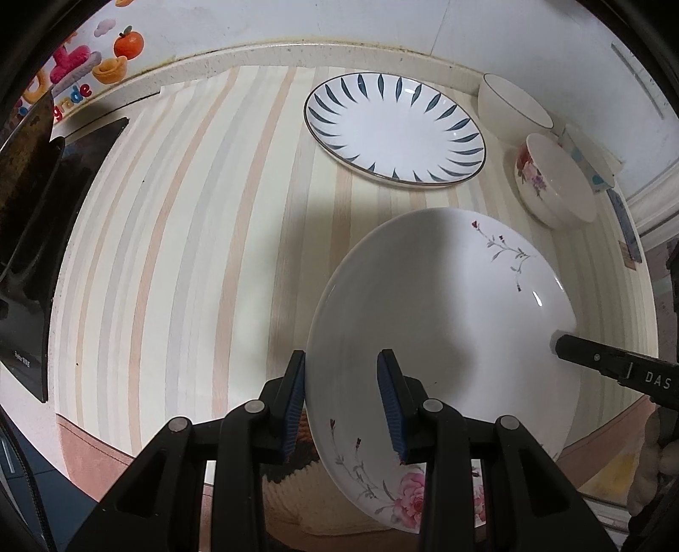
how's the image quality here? fairly clear, with fisheye distortion and dark corners
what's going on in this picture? a wide-angle view of a striped countertop with white patterned dishes and bowls on it, with black gripper jaws reaching in at the bottom and another gripper at the right.
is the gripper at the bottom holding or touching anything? one of its jaws looks to be over the edge of the big floral dish, which seems to sit between the two jaws.
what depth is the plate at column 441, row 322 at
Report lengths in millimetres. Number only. 159
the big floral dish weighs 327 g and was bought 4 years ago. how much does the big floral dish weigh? it weighs 327 g.
